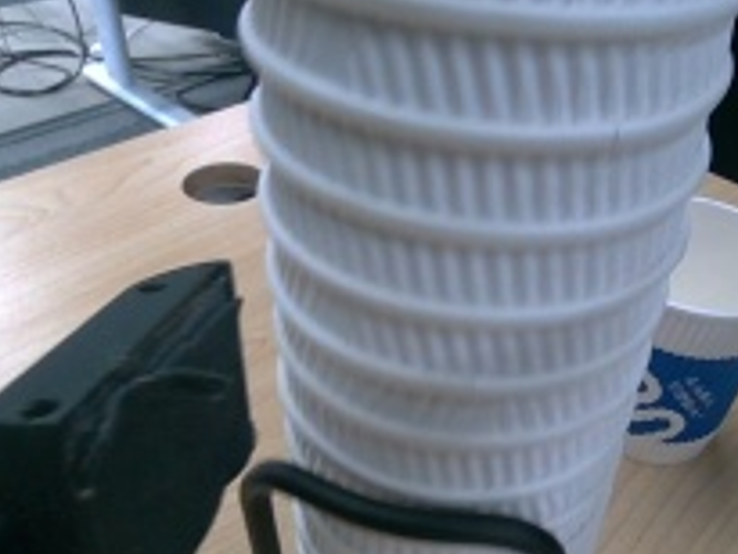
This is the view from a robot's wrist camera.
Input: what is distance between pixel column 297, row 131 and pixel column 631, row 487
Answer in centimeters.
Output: 24.3cm
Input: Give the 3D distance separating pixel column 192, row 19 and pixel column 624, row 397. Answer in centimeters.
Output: 203.2cm
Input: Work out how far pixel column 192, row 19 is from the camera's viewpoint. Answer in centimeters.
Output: 201.6cm
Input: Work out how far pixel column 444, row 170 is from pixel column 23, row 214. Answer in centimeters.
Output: 40.7cm
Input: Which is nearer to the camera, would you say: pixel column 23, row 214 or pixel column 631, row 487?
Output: pixel column 631, row 487
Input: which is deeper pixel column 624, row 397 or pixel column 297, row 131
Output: pixel column 624, row 397
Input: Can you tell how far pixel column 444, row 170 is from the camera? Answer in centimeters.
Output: 10.6cm
